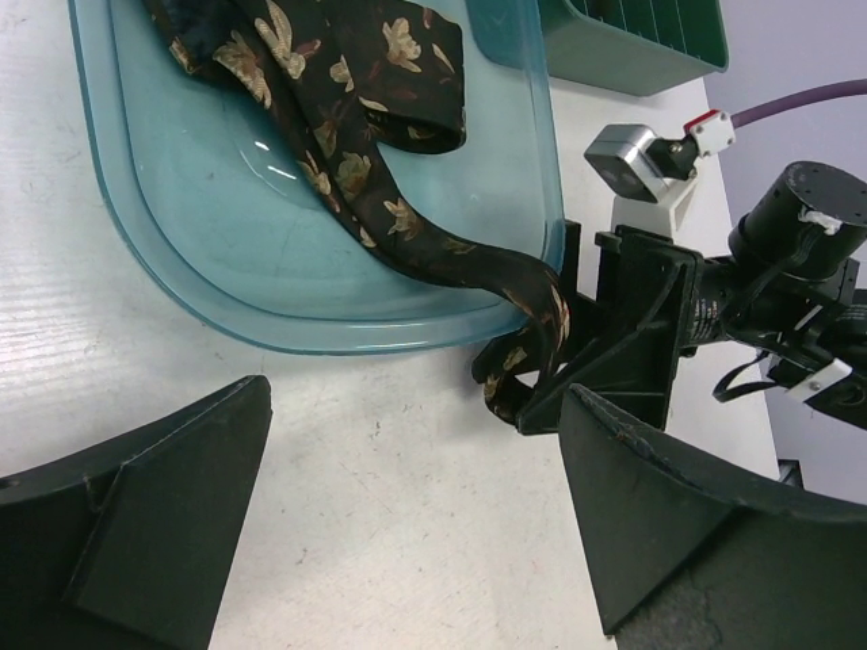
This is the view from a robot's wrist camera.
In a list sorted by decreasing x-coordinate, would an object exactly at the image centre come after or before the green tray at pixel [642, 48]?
after
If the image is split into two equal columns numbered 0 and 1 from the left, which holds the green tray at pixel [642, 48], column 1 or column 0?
column 1
